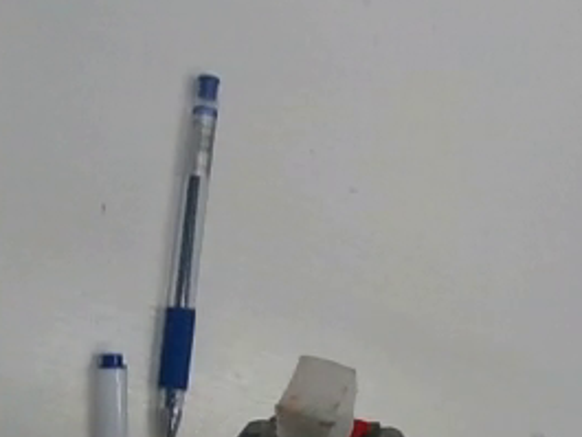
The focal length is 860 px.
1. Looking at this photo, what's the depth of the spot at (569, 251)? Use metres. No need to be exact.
around 0.42 metres
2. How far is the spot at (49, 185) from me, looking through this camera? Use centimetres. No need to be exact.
around 29 centimetres
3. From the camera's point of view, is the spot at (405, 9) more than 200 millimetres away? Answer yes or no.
yes
